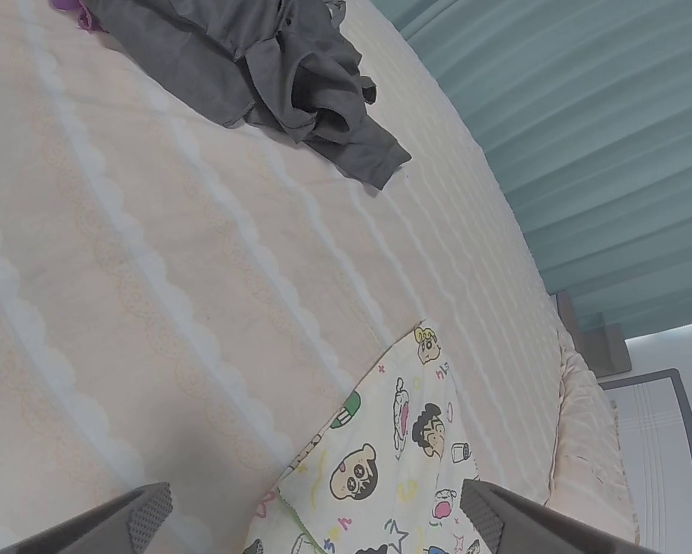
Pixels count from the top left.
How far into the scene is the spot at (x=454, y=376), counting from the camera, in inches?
Depth: 14.0 in.

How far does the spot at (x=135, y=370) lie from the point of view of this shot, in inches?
The depth is 5.4 in.

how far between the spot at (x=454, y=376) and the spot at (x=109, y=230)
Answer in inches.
Roughly 14.6 in in a straight line.

